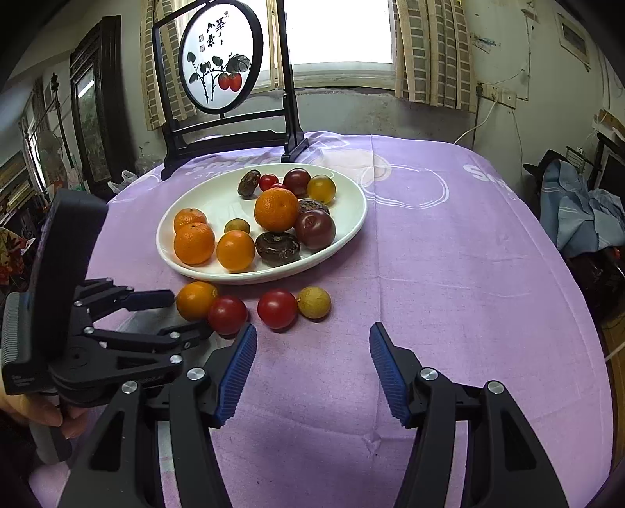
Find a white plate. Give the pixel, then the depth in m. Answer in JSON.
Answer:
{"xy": [352, 231], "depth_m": 0.217}

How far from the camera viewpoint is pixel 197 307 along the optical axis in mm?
173

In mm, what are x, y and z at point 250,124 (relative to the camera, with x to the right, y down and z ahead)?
(-316, -708, 1025)

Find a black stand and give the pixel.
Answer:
[219, 59]

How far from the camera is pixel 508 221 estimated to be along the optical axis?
256 mm

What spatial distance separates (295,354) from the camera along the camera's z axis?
16.7 cm

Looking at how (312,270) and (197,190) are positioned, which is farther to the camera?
(197,190)

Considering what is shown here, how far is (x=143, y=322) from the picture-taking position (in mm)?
191

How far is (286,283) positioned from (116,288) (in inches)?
6.20

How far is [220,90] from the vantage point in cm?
39.6

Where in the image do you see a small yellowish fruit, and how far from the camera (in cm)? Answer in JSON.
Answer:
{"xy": [313, 302], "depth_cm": 17.8}

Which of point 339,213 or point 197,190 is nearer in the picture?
point 339,213

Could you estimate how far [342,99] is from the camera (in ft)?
2.857

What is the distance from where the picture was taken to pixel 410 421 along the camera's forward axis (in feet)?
0.204

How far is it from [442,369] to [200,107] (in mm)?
670

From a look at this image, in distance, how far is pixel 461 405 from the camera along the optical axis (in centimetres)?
6.1

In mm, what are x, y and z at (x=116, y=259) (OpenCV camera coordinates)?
(-292, -10, 269)

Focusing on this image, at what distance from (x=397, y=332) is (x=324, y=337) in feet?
0.183

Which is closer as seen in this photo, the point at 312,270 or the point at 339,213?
the point at 312,270

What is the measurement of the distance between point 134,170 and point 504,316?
189.7 cm
